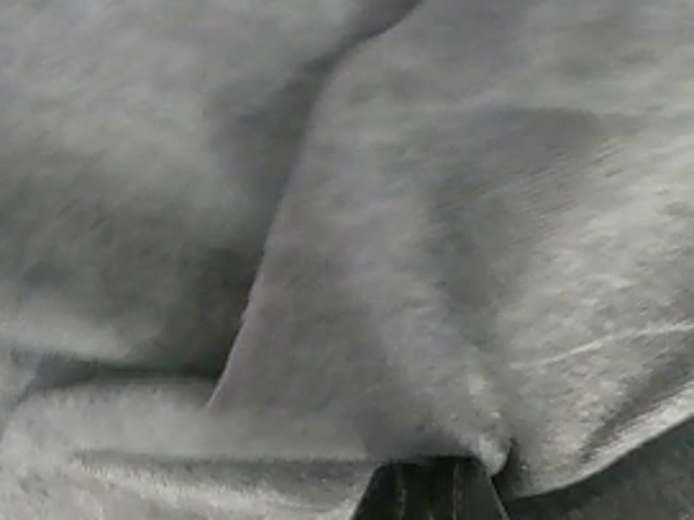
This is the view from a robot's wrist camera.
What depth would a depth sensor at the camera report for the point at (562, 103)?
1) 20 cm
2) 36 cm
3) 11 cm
3) 11 cm
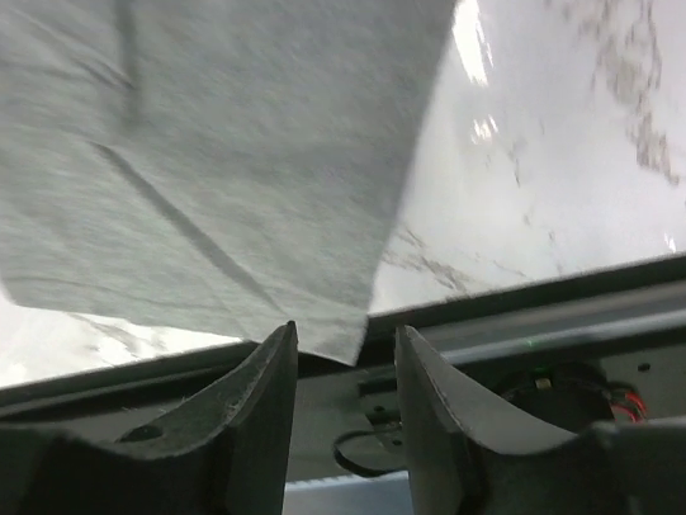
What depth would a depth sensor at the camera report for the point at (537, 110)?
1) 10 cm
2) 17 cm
2) 17 cm
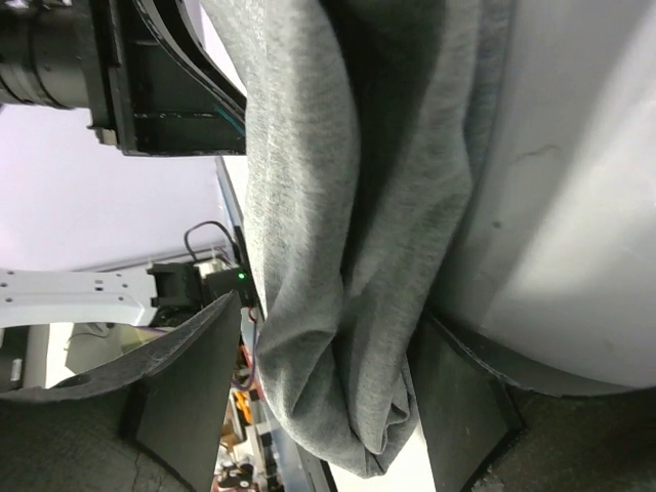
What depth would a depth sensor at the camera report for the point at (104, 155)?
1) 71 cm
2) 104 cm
1) 71 cm
